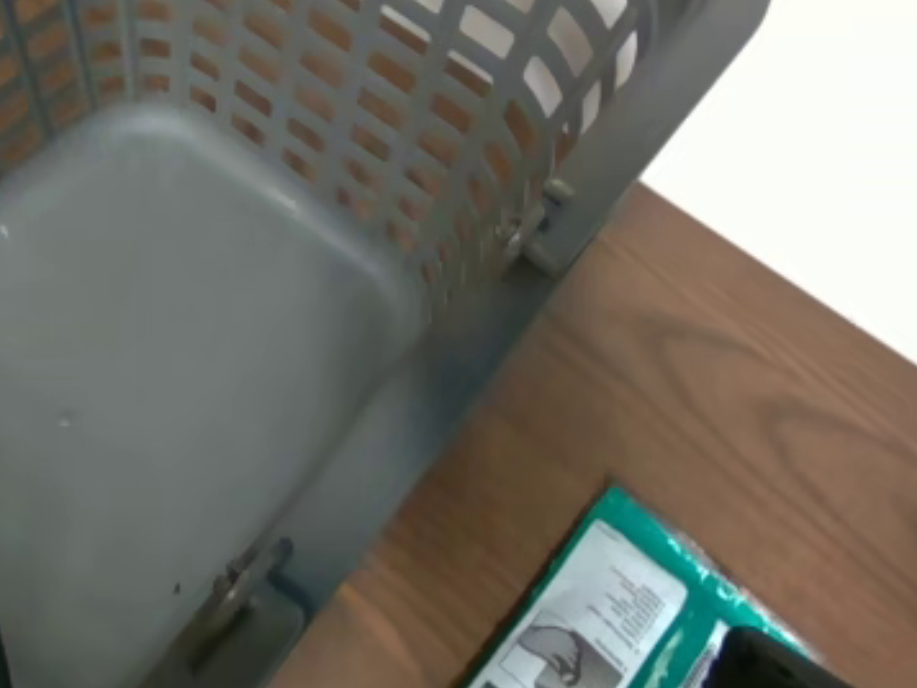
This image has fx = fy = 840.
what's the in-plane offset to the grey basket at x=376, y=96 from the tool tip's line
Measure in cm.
0.5 cm right / 1.7 cm up
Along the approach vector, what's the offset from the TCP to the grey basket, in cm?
~34.4 cm
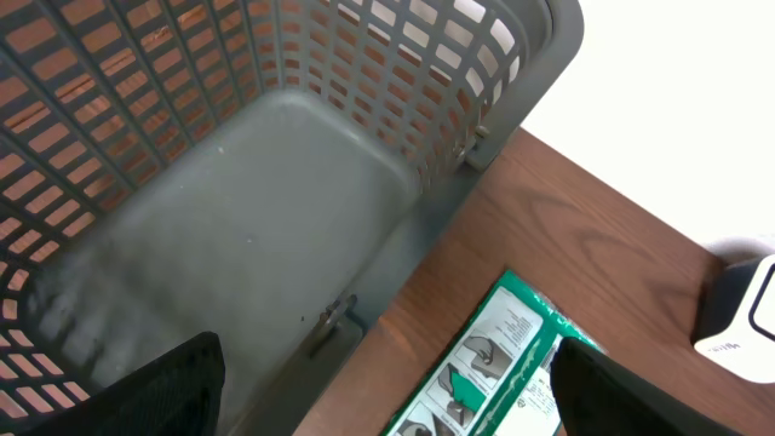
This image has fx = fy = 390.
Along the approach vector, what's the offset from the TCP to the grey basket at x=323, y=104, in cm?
~43.7 cm
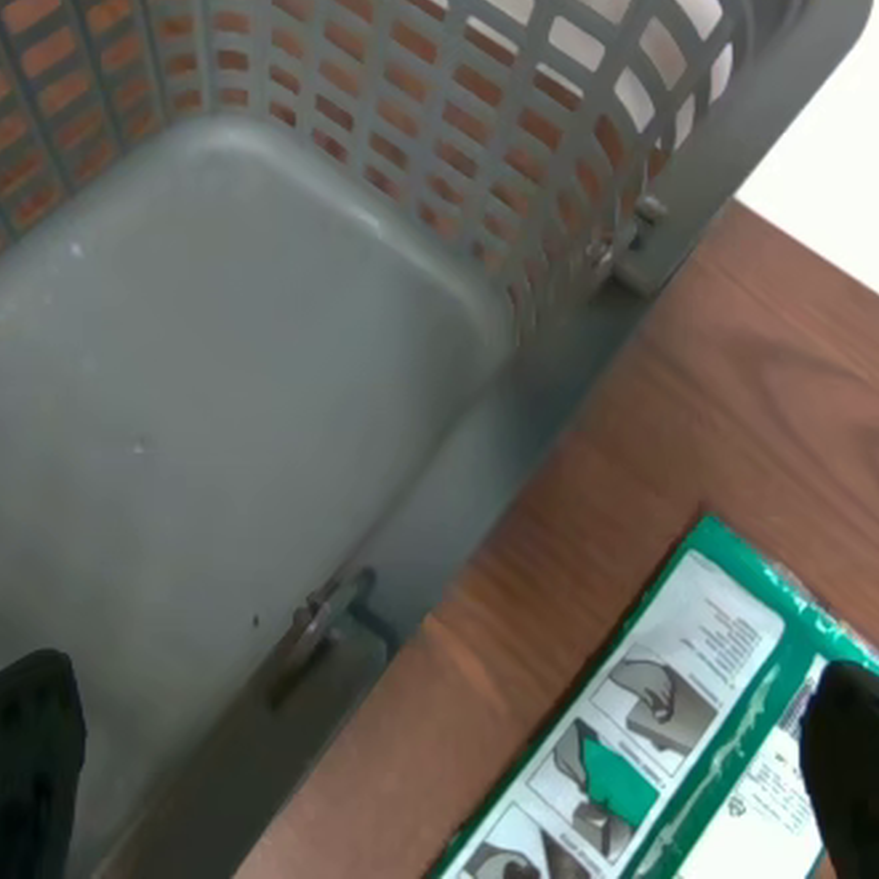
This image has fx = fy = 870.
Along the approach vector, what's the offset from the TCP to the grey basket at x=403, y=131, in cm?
~38.0 cm
